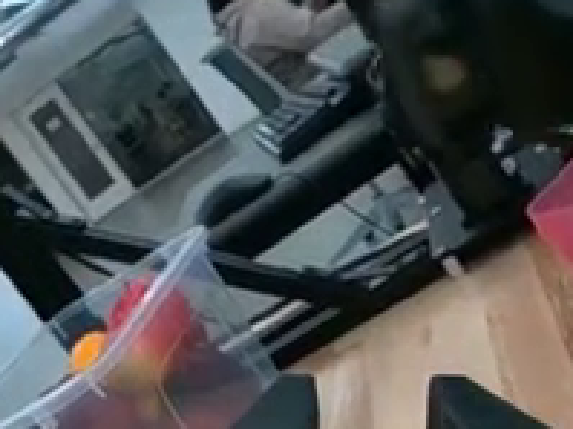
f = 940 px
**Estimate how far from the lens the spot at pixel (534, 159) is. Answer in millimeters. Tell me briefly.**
The depth of the spot at pixel (534, 159) is 777 millimeters.

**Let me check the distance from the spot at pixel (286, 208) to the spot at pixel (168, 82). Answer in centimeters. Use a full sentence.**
The spot at pixel (168, 82) lies at a distance from the spot at pixel (286, 208) of about 414.5 centimeters.

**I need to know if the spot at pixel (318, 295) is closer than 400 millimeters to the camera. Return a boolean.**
false

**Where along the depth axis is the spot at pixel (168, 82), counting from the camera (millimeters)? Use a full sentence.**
The estimated depth of the spot at pixel (168, 82) from the camera is 5218 millimeters.

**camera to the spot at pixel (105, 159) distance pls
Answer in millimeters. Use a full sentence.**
The spot at pixel (105, 159) lies at roughly 5216 millimeters from the camera.

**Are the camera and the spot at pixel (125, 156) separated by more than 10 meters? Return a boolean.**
false

